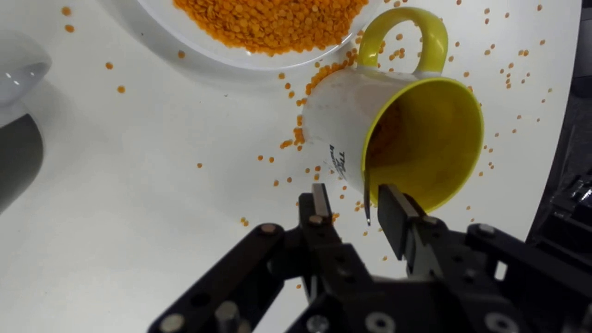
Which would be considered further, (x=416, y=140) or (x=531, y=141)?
(x=531, y=141)

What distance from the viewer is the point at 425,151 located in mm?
220

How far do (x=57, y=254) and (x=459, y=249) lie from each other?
0.25 metres

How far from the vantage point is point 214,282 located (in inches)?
3.59

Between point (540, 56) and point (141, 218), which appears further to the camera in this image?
point (540, 56)

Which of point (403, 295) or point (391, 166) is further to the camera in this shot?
point (391, 166)

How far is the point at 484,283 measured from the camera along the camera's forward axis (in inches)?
3.29

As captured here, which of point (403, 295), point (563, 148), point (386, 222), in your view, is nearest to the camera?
point (403, 295)

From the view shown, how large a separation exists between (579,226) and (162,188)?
6.005 feet

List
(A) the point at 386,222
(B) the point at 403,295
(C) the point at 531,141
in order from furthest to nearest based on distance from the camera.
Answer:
(C) the point at 531,141 > (A) the point at 386,222 > (B) the point at 403,295

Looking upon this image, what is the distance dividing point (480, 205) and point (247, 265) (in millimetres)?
343

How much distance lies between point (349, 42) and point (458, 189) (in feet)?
0.43

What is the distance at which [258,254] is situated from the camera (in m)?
0.10

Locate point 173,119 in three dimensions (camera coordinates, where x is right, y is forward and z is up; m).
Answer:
(-0.081, 0.217, 0.032)

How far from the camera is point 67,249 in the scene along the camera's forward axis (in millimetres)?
222

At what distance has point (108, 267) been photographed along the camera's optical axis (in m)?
0.24

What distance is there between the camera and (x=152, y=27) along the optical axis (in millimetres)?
195

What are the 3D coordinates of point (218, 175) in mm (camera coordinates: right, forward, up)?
(-55, 242, -7)

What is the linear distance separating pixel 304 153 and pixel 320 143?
0.123ft

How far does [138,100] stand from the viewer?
0.676 feet

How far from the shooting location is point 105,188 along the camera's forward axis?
0.712 feet

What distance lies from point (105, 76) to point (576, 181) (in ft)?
6.68

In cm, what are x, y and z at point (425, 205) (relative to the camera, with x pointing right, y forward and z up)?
(8.3, 19.5, -2.4)
